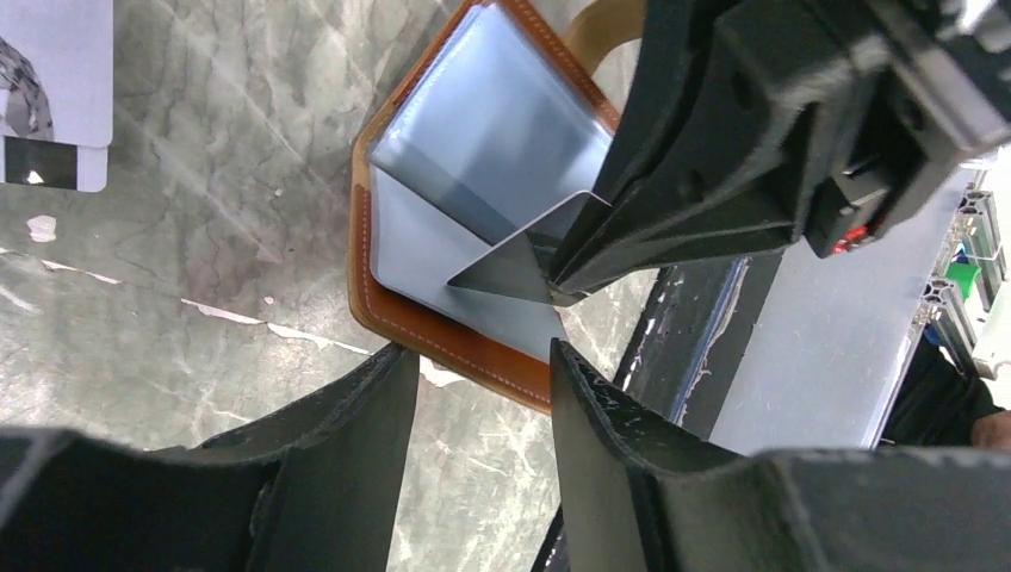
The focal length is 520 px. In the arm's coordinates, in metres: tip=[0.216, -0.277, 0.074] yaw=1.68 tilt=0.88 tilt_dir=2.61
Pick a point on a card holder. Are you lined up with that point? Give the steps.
Card holder: at (482, 145)
Where the gripper would land if it went straight down: (474, 345)
Error right in the image ~ 0.031 m
Error up in the image ~ 0.059 m
Image right, in the arm's axes = (cos(yaw), sin(yaw)) = (cos(1.68), sin(1.68)) = (-0.109, 0.994)
Image up, in the arm's axes = (-sin(yaw), cos(yaw)) = (-0.994, -0.109)
Move = error right * image right + error up * image up = 0.031 * (-0.109, 0.994) + 0.059 * (-0.994, -0.109) = (-0.062, 0.024) m
Goal = tip + move = (0.216, -0.277) + (-0.062, 0.024) = (0.154, -0.253) m
Length of the move = sqrt((-0.062)**2 + 0.024**2) = 0.066 m
Lined up (within 0.02 m)? 0.066 >= 0.02, so no
